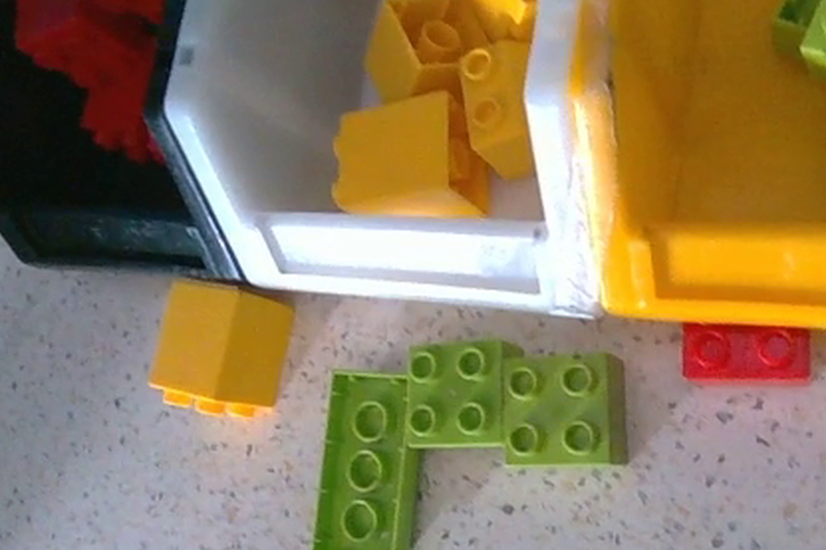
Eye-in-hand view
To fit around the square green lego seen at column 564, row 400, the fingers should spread 3.4 cm.
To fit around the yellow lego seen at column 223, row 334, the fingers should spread 4.3 cm.
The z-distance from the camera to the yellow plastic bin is 22.7 cm.
